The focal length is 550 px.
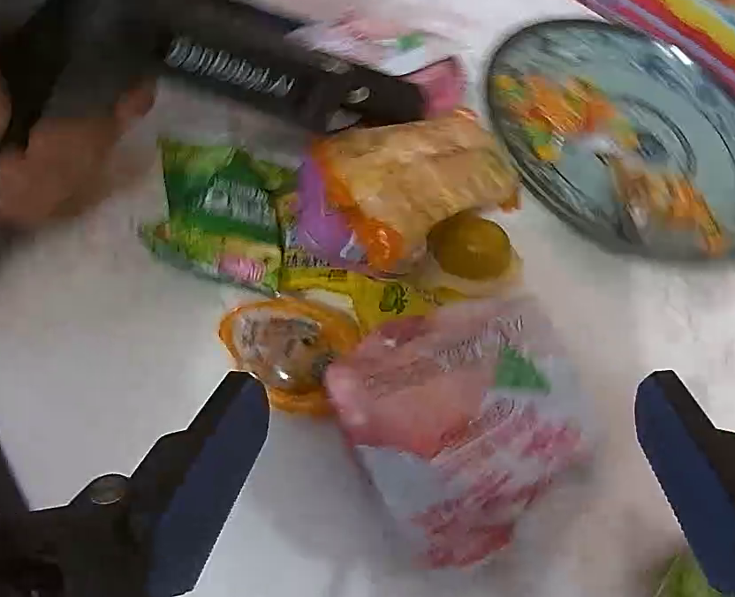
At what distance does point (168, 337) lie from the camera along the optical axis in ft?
0.61

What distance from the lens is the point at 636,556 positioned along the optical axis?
0.15 m

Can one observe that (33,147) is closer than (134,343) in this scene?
Yes

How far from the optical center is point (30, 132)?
6.00 inches

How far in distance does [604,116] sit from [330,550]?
211 mm

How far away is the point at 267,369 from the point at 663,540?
14.6 cm

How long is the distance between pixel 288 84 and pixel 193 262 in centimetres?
6.8

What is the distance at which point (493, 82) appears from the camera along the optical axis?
232 millimetres

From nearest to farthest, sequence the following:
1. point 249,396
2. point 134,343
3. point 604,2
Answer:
point 249,396 < point 134,343 < point 604,2

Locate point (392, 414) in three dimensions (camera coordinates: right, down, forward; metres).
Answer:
(0.006, 0.030, 0.140)

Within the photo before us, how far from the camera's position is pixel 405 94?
0.18 meters

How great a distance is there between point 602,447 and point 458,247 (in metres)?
0.09

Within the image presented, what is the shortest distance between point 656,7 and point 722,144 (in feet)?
0.37

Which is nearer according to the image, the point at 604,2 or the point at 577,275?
the point at 577,275

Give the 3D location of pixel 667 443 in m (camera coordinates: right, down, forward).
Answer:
(0.055, 0.029, 0.089)

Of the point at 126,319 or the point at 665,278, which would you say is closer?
the point at 126,319

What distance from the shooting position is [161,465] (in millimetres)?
85

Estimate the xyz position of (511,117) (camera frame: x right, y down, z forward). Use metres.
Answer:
(0.062, -0.079, 0.222)

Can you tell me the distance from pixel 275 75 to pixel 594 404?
15.3cm

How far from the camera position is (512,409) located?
0.471 ft

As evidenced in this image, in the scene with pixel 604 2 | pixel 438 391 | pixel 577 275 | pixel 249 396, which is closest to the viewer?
pixel 249 396

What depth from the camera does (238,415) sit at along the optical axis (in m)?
0.10

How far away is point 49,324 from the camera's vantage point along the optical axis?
0.18m
